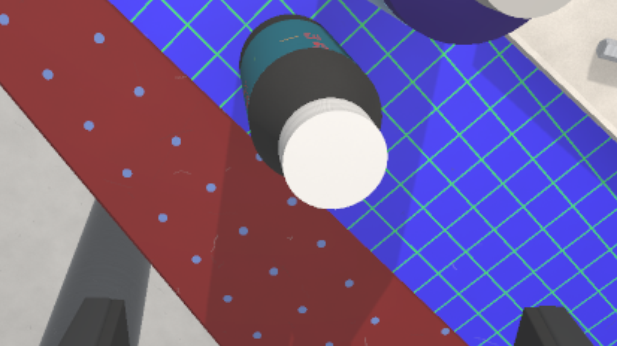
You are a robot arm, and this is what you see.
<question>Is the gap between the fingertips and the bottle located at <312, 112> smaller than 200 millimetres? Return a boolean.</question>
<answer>True</answer>
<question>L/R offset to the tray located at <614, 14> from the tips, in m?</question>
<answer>0.143 metres to the right</answer>
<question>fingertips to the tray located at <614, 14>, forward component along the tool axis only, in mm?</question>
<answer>210 millimetres</answer>
